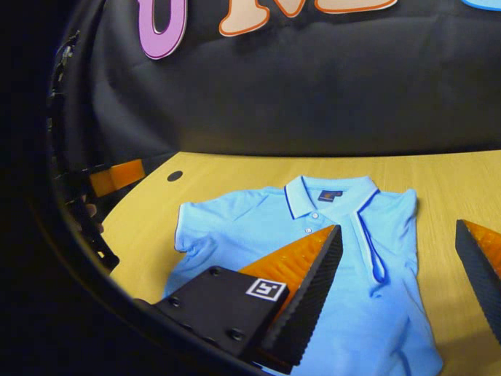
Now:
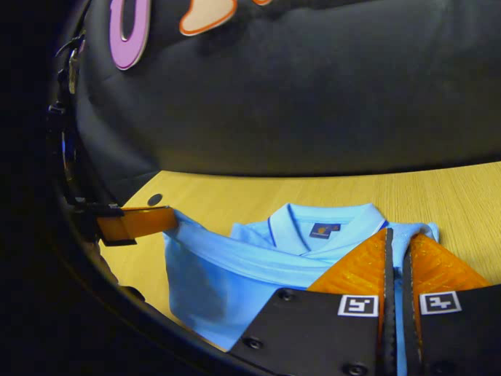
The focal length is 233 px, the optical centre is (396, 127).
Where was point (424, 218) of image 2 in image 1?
[408, 190]
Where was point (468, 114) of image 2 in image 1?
[448, 111]
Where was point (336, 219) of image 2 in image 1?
[340, 187]
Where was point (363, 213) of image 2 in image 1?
[361, 183]
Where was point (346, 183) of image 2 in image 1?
[348, 163]
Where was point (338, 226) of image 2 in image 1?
[341, 193]
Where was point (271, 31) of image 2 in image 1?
[296, 38]
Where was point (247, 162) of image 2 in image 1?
[266, 144]
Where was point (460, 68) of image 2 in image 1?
[443, 74]
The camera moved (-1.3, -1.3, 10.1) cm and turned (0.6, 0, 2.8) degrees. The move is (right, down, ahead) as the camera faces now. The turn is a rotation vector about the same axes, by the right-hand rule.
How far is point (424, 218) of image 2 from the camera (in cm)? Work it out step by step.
In image 1: (408, 190)
Lens distortion: too large to triangulate
Depth by eye ≈ 29.3 cm
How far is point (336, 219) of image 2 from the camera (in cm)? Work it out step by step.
In image 1: (340, 187)
Lens distortion: too large to triangulate
Depth by eye ≈ 29.1 cm
